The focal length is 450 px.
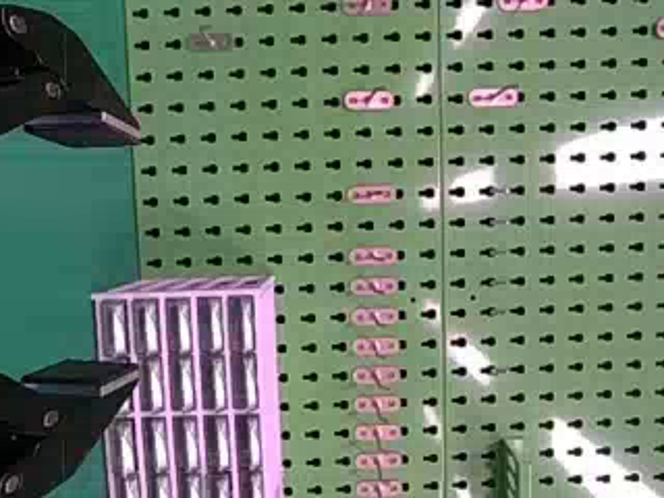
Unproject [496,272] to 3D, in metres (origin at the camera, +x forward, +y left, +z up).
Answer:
(0.739, -0.272, -0.040)

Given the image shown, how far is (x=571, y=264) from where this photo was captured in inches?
29.11

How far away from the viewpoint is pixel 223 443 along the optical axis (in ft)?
1.948

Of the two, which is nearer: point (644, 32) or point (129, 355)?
point (129, 355)

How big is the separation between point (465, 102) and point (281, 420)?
23.83 inches

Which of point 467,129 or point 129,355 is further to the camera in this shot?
point 467,129

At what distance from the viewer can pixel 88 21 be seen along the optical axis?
596mm

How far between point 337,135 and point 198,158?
23.0 centimetres

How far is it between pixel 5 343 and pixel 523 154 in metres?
0.738

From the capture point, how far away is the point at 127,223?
27.48 inches

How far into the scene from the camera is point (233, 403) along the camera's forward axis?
59.5 cm

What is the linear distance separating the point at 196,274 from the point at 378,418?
0.388m

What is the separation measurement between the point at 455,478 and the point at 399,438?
12.1 centimetres

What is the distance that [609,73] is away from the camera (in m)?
0.720

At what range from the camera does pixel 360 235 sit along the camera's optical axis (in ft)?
2.405

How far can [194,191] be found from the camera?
72.6 centimetres

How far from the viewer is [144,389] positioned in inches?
23.27

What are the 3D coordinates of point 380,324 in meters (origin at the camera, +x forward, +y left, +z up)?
(0.744, -0.081, -0.126)

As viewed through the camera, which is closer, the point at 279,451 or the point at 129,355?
the point at 129,355

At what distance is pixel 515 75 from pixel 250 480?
0.729 metres

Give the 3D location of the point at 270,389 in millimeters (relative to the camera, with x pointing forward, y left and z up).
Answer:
(671, 92, -211)
